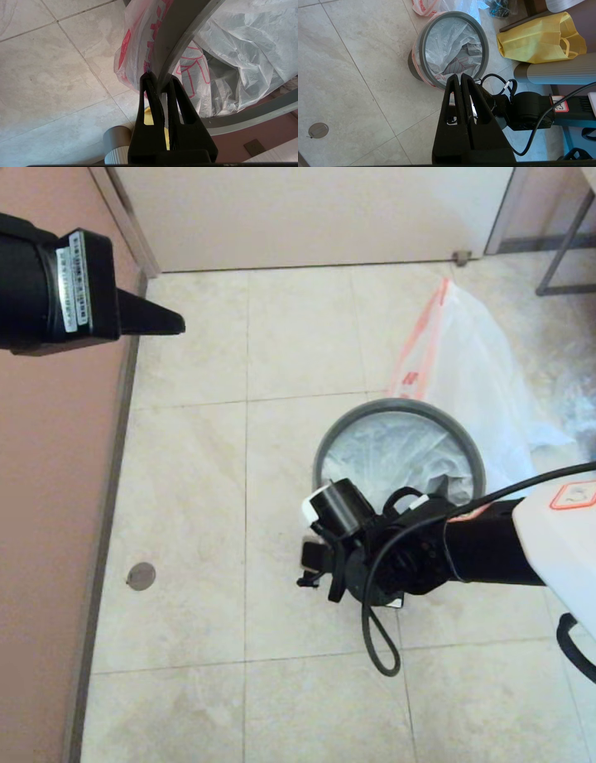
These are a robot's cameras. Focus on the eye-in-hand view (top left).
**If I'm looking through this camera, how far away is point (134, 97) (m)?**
0.588 meters

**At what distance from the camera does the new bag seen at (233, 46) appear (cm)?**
17.9 centimeters

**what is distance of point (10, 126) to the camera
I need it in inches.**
18.7 inches

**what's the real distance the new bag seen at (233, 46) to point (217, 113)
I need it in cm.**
8.8 centimeters

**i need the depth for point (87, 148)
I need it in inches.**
29.7 inches

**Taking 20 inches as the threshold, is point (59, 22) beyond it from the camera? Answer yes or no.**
no

